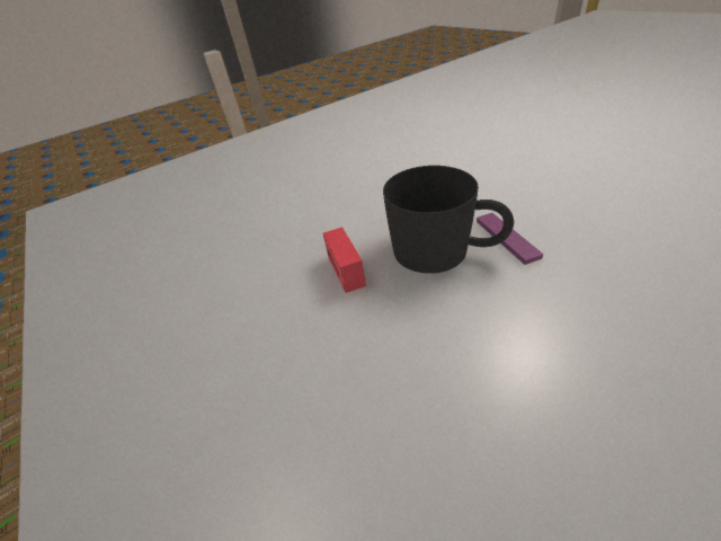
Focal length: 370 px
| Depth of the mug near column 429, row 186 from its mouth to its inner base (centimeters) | 7 |
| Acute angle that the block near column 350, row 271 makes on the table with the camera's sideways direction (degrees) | 70 |
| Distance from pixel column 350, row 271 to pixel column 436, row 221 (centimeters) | 10 |
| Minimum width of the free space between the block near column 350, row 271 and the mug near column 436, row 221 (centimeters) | 4 |
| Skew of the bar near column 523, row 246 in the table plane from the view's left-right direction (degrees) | 70 |
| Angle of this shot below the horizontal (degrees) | 41 |
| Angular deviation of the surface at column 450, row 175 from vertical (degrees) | 2 |
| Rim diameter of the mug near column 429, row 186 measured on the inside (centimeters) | 9 |
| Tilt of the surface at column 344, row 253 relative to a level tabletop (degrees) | 0 |
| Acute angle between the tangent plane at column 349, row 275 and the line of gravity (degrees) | 0 |
